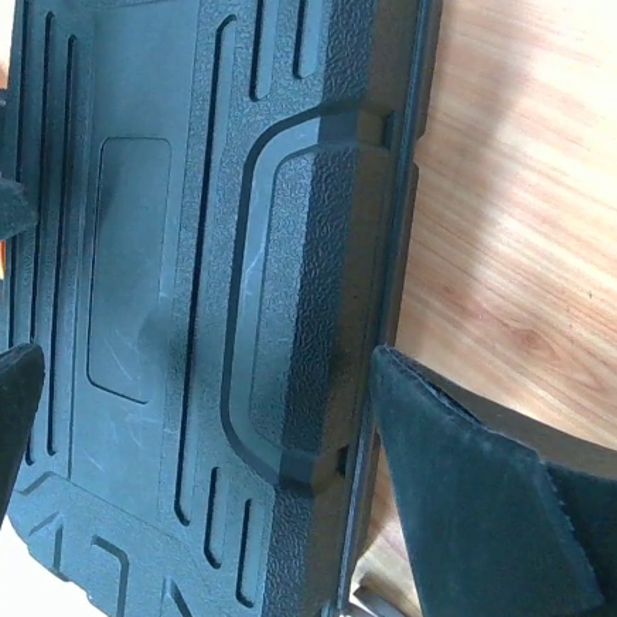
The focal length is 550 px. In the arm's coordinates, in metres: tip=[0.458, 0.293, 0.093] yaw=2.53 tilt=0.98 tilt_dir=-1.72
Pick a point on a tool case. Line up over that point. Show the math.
Tool case: pixel (218, 109)
Spot straight below the gripper: (216, 355)
Offset right in the image ~ 0.003 m
Offset up in the image ~ 0.067 m
Image right, in the arm's axes = (cos(yaw), sin(yaw)) = (cos(2.53), sin(2.53)) = (-0.819, 0.574)
Image up, in the arm's axes = (-sin(yaw), cos(yaw)) = (-0.574, -0.819)
Move = offset right * image right + offset up * image up = 0.003 * (-0.819, 0.574) + 0.067 * (-0.574, -0.819) = (-0.041, -0.053) m
New position = tip + move = (0.458, 0.293) + (-0.041, -0.053) = (0.417, 0.240) m
Distance to move = sqrt((-0.041)**2 + (-0.053)**2) = 0.067 m
Lined up already (within 0.02 m)? 0.067 >= 0.02, so no
